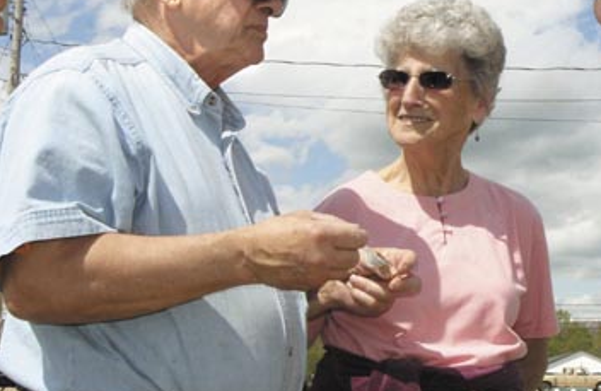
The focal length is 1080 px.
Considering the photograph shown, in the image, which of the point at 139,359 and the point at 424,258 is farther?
the point at 424,258

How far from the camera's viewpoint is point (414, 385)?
263 cm

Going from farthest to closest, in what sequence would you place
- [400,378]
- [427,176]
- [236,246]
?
[427,176] → [400,378] → [236,246]

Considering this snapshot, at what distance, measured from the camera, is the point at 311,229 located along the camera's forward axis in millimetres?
2146

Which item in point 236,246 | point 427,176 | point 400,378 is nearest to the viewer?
point 236,246

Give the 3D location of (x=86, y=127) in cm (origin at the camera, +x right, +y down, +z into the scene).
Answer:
(-43, -14, 223)

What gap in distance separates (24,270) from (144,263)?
0.25 meters

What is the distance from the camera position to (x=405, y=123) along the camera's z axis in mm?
3146

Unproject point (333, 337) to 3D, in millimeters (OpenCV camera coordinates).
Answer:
(91, 377, 2893)

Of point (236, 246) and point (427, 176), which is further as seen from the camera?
point (427, 176)

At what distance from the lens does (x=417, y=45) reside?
318 cm

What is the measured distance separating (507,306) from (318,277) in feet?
3.01

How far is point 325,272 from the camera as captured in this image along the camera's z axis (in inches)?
86.2

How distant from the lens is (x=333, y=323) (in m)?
2.95

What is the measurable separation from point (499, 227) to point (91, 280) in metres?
1.41

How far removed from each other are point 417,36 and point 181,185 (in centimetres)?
109

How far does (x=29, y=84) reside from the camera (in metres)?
2.37

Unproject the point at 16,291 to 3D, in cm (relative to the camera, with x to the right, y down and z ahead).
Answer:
(-55, 19, 219)

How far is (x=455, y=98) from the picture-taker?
3.17m

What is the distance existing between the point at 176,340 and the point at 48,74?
2.05ft

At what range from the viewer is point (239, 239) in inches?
83.7

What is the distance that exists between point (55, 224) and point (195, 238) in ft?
0.87

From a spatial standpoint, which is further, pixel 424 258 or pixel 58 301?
pixel 424 258
